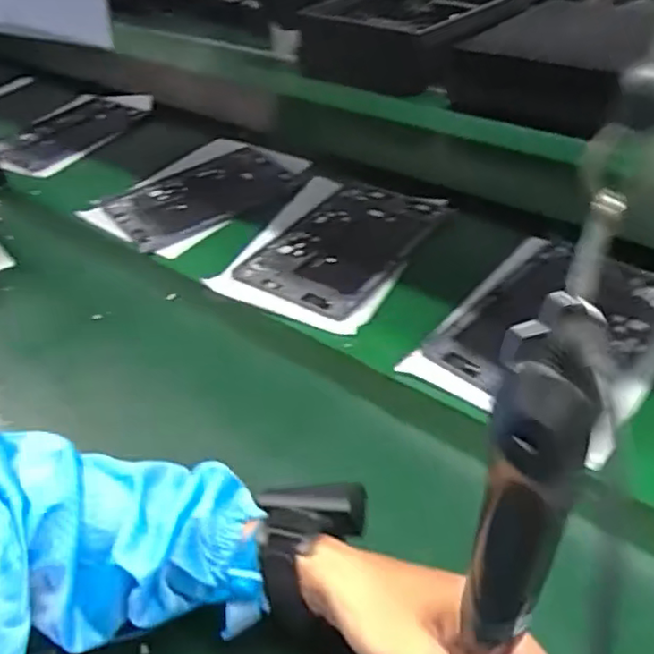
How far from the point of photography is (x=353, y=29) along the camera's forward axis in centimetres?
121.3

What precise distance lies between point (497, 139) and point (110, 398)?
0.711 metres

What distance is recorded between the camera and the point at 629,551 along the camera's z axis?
466 mm

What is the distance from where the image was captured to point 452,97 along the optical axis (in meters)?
1.160

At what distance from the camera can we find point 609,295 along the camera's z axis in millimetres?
681

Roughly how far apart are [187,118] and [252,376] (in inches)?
26.84

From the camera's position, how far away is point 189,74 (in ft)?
4.680

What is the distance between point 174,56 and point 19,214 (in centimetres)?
85.3

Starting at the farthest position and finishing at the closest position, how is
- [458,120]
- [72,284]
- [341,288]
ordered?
[458,120], [72,284], [341,288]

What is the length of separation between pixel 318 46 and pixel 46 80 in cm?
59.3

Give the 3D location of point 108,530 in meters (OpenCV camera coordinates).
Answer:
(-0.134, 0.125, 0.405)

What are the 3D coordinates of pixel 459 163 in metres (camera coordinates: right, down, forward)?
(0.221, -0.273, 1.073)

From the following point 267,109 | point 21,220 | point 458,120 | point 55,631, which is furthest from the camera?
point 267,109

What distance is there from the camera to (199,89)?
4.499 ft

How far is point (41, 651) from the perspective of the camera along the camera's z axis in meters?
0.443

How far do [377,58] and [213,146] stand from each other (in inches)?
16.78

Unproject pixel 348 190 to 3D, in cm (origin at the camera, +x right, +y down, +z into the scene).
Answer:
(3.0, -19.3, 91.1)

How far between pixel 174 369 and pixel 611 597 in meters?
0.443

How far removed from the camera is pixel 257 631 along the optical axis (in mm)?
489

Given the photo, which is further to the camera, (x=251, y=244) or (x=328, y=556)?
(x=251, y=244)

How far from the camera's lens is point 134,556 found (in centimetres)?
37.3

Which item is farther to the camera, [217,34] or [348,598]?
[217,34]

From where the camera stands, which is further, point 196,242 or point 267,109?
point 267,109
